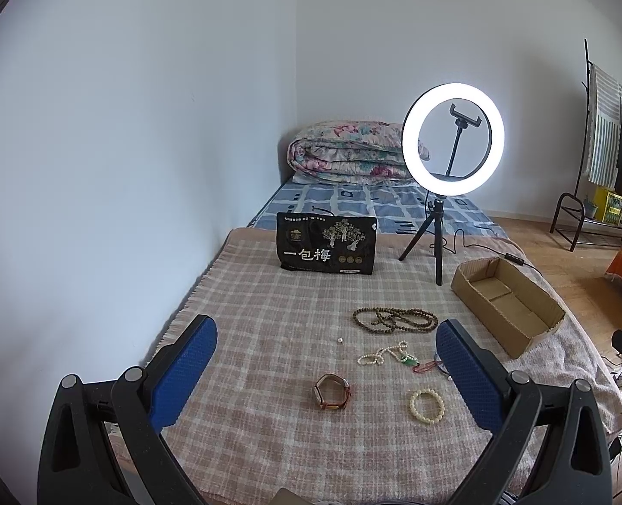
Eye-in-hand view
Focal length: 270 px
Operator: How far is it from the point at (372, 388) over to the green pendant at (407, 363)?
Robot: approx. 8.0 centimeters
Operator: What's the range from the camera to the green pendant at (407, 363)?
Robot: approx. 40.5 centimeters
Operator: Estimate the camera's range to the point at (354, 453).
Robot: approx. 28.0 centimeters
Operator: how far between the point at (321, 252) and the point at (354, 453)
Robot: approx. 44.8 centimeters
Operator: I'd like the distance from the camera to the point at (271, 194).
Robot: approx. 123.7 centimeters
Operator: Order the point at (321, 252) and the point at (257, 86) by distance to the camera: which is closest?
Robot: the point at (321, 252)
